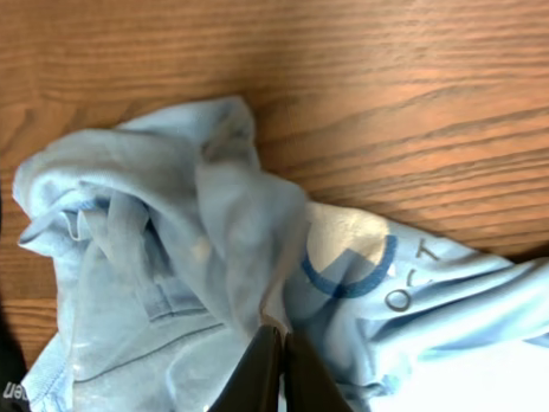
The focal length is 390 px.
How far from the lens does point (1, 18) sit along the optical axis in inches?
8.01

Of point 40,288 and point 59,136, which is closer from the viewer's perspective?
point 59,136

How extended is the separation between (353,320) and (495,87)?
0.460 feet

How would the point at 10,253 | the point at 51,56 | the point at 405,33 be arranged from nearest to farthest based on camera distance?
the point at 405,33
the point at 51,56
the point at 10,253

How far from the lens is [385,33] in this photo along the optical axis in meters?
0.184

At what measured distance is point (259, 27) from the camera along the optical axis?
19.0cm

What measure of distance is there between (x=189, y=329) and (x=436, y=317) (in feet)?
0.443

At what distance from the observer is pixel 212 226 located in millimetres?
193

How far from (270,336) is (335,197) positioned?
136mm

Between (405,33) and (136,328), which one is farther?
(136,328)

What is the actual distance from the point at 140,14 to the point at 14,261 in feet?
0.572

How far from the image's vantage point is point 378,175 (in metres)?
0.206

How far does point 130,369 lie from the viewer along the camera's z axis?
0.733ft

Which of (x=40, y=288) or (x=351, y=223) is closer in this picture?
(x=351, y=223)

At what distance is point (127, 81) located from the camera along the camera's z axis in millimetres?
206

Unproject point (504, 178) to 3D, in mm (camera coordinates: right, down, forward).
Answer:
(122, -15, 199)

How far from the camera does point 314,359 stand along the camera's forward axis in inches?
2.95

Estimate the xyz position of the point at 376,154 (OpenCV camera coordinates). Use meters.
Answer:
(0.054, -0.027, 0.203)

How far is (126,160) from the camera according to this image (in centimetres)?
19.8

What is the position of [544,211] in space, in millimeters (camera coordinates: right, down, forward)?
(146, 3, 201)

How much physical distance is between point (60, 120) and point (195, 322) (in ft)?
0.444

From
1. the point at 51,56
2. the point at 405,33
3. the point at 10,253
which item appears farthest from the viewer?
the point at 10,253

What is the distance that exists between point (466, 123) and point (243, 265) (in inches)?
5.26
